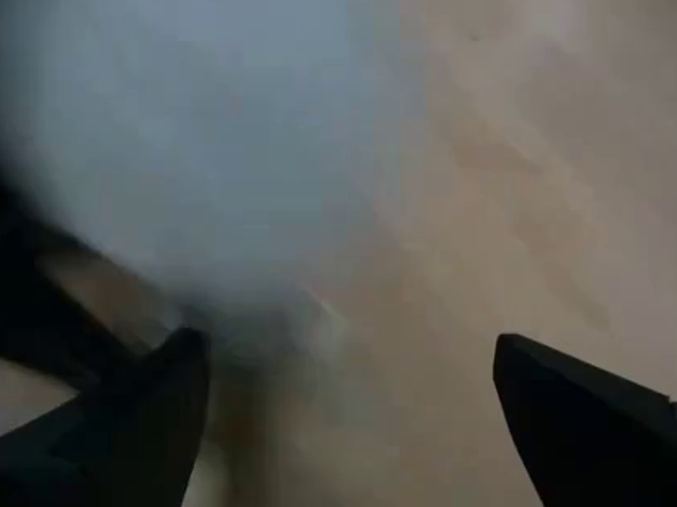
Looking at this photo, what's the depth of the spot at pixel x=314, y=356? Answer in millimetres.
Roughly 217 millimetres.
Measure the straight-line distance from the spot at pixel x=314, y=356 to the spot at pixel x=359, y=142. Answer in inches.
Just about 4.7 inches.
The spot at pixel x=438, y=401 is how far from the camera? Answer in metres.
I'd say 0.206 metres.
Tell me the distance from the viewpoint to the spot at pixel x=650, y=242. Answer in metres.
The depth is 0.241 metres.
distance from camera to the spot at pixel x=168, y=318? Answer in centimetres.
It's 22.5 centimetres away.
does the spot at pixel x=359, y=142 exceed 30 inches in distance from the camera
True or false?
False
